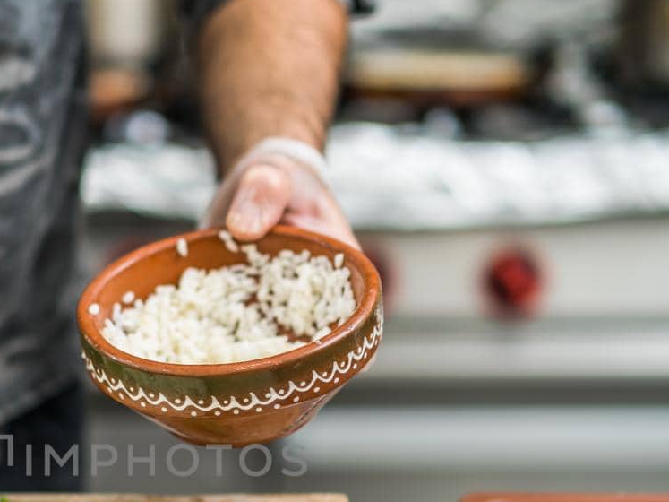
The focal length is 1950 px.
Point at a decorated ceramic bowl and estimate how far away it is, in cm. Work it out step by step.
Position in the image: (227, 384)
Edge pixels: (83, 346), (376, 346)
Apparent size = 376 - 83 = 293 px
Real size ~ 14.0 cm
Distance from the camera = focal length * real size / apparent size = 1950 * 14.0 / 293 = 93.2 cm
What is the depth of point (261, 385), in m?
0.92
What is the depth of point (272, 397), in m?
0.92
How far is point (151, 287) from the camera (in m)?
1.03
